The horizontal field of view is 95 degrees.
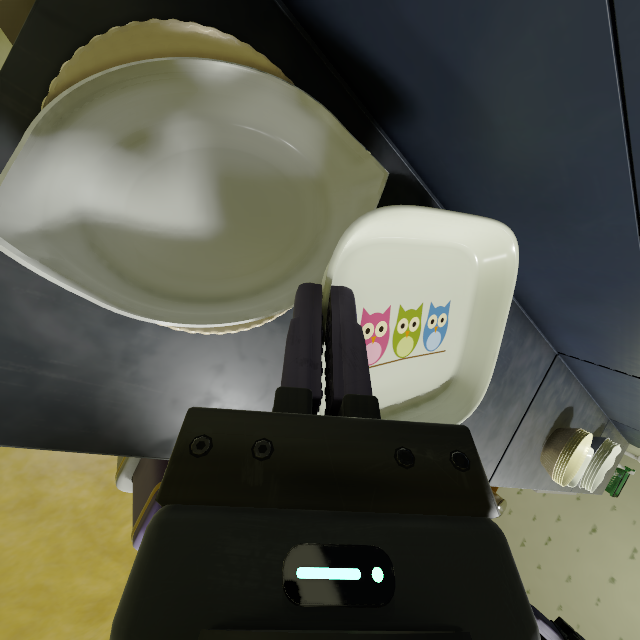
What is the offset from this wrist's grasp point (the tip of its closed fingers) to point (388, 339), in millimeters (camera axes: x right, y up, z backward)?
(39, -21, -40)

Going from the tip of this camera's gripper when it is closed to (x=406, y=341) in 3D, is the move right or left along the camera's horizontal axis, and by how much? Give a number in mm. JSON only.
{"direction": "right", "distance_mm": 52}

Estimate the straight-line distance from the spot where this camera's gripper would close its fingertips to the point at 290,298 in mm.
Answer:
50

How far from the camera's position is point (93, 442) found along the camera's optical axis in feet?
0.691

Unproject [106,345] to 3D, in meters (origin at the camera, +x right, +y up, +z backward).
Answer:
(-0.146, -0.017, -0.198)

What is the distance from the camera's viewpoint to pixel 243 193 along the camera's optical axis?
18.6 cm

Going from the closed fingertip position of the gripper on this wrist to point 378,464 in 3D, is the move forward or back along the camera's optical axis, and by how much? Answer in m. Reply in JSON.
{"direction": "back", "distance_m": 0.067}

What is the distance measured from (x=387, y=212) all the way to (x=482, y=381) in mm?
158

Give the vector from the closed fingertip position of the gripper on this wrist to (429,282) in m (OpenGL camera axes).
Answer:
(0.065, 0.013, -0.047)

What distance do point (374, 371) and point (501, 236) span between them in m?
0.112

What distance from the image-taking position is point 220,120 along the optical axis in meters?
0.171

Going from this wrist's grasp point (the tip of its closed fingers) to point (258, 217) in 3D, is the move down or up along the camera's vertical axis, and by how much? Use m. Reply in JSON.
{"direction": "up", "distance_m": 0.058}

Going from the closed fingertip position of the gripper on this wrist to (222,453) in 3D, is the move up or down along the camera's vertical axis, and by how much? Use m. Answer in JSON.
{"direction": "down", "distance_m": 0.038}

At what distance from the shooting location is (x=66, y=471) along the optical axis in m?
1.283

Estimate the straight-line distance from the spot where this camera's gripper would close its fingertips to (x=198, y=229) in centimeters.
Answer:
9.9

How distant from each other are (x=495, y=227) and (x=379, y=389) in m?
0.116

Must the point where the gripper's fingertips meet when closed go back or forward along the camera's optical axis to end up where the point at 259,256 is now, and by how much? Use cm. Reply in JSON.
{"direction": "forward", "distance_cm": 6.5}

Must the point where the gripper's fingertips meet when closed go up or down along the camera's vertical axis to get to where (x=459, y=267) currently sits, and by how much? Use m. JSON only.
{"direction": "up", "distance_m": 0.025}

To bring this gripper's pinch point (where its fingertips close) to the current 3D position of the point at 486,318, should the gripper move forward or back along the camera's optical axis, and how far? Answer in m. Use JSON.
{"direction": "forward", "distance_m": 0.074}

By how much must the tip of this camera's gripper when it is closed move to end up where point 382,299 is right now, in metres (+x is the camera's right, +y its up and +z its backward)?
(0.033, 0.002, -0.030)
